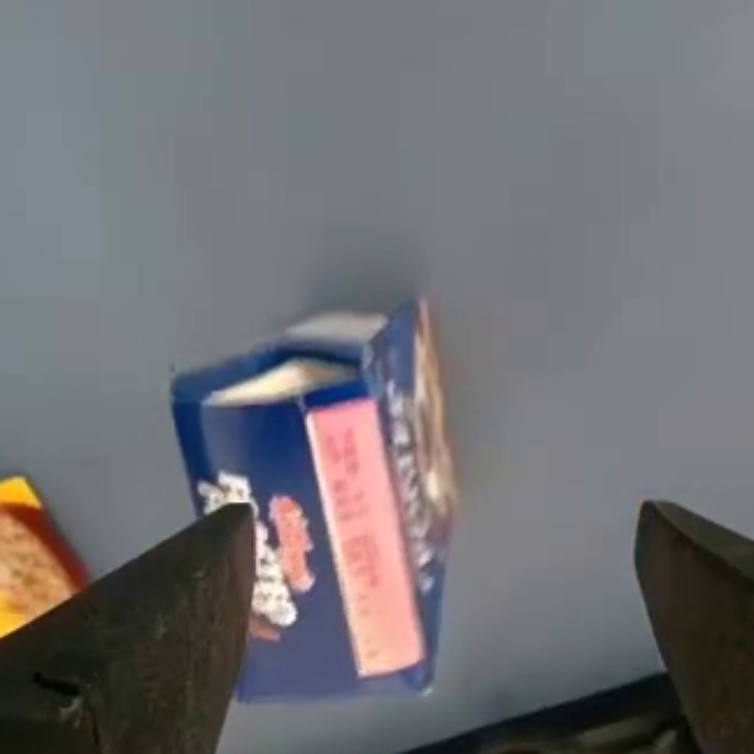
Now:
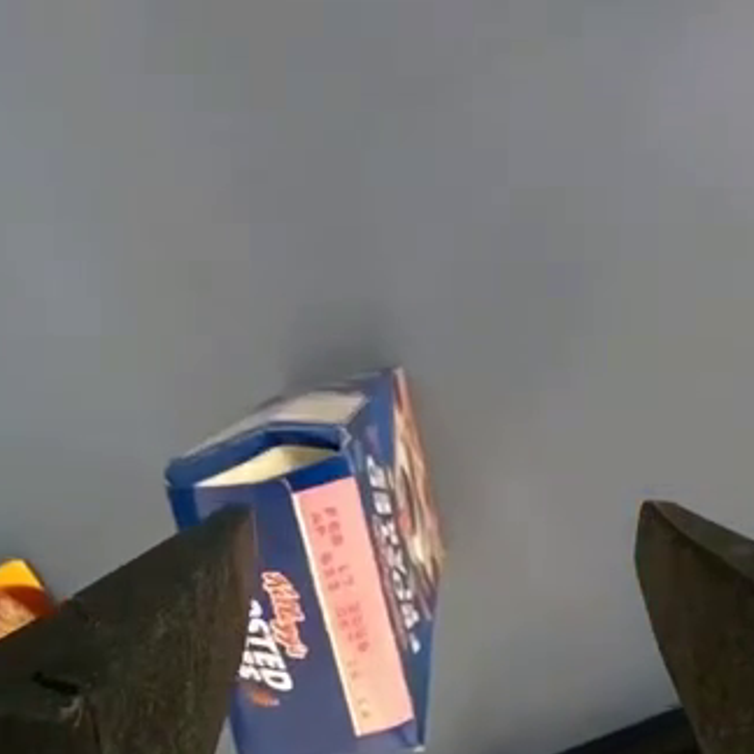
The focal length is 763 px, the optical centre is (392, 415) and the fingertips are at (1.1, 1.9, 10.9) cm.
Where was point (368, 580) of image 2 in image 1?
[382, 513]
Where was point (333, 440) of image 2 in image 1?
[355, 358]
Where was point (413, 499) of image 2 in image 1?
[429, 434]
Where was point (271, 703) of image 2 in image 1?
[272, 637]
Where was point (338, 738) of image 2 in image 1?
[341, 677]
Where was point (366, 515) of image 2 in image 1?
[383, 444]
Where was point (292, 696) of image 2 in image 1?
[294, 630]
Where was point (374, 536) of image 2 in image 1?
[391, 468]
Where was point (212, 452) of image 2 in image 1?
[223, 365]
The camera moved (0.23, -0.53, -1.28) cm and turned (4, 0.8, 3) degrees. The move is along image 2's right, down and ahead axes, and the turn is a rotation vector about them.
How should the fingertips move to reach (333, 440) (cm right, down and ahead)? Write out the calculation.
In image 1: (355, 358)
Lens distortion: small
Corrected for the turn = (355, 358) rotated by (-4, -0.8, -3) degrees = (343, 414)
Parallax in y = 414 - 440 = -26 px
Pixels from centre = 414 - 415 = -1 px
Depth = (focal length * move down - pixels from centre * move ahead) / parallax = (763 * (-0.53) - (-1) * (-1.28)) / (-26) = (-404.39 - 1.28) / (-26) = -405.67 / (-26) = 15.6 cm
Right of the camera = (x - centre x) * depth / focal length = (333 - 392) * 15.6 / 763 = -1.2 cm
Down from the camera = (y - centre y) * depth / focal length = (440 - 415) * 15.6 / 763 = 0.5 cm
From the fingertips = (right, down, depth) - fingertips = (-1.2, 0.5, 15.6) - (1.1, 1.9, 10.9) = (-2.3, -1.4, 4.7) cm
If I closed now, would that point be between the fingertips? no
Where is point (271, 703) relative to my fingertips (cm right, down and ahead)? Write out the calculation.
In image 1: (272, 637)
Lens distortion: small
Corrected for the turn = (272, 637) rotated by (-4, -0.8, -3) degrees = (272, 703)
Parallax in x = 272 - 271 = 1 px, too small to triangulate
Depth: about 16.1 cm
Right of the camera = (x - centre x) * depth / focal length = (271 - 392) * 16.1 / 763 = -2.6 cm
Down from the camera = (y - centre y) * depth / focal length = (703 - 415) * 16.1 / 763 = 6.1 cm
From the fingertips = (right, down, depth) - fingertips = (-2.6, 6.1, 16.1) - (1.1, 1.9, 10.9) = (-3.7, 4.2, 5.2) cm
If I closed now, would that point be between the fingertips? no
